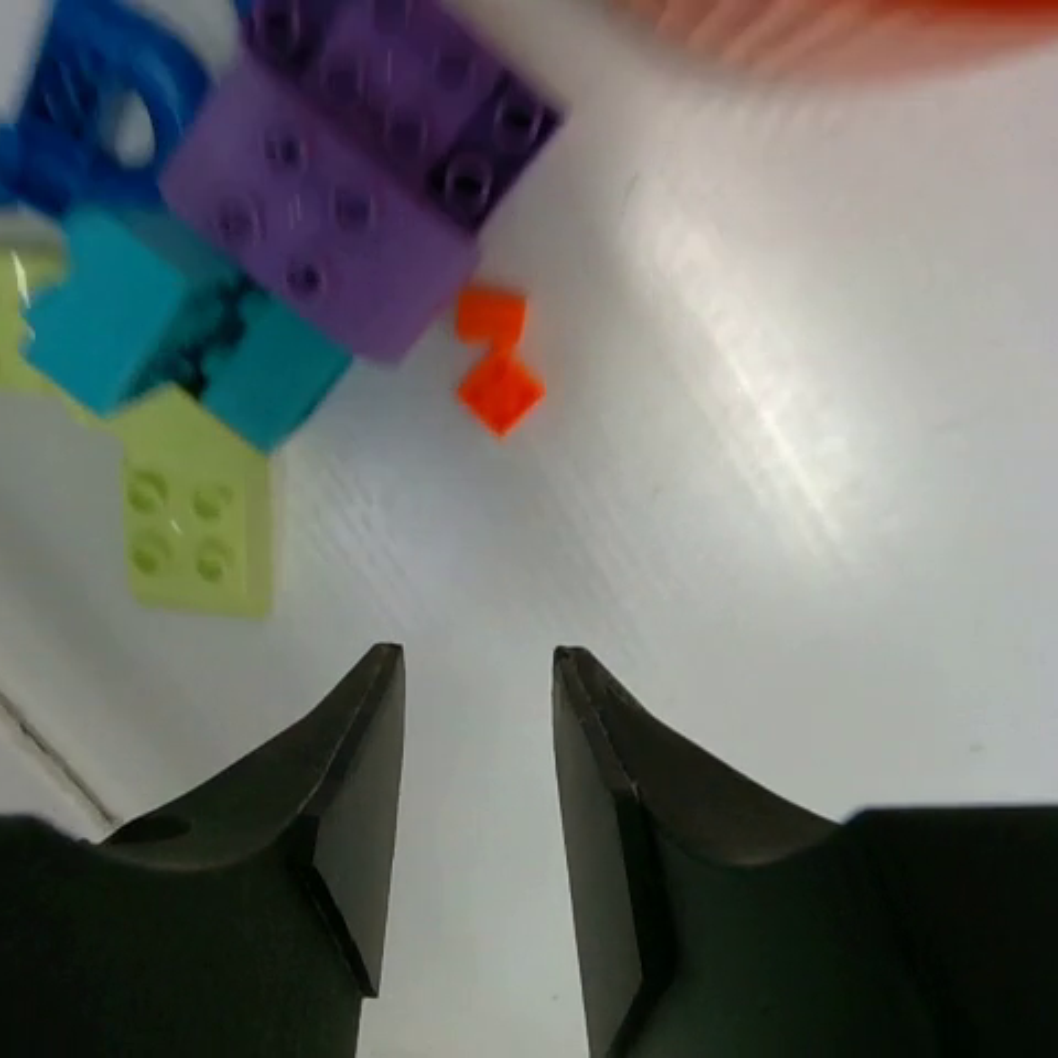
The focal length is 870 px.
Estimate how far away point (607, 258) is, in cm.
19.9
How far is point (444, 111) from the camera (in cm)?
17.3
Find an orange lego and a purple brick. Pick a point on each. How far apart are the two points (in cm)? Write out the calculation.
Orange lego: at (488, 309), depth ~ 20.0 cm
Purple brick: at (351, 247), depth ~ 16.6 cm
Difference across the image ~ 2.6 cm
Depth difference = 20.0 - 16.6 = 3.4 cm
Straight-line distance = sqrt(difference across the image**2 + depth difference**2) = sqrt(2.6**2 + 3.4**2) = 4.3 cm
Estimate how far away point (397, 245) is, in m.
0.166
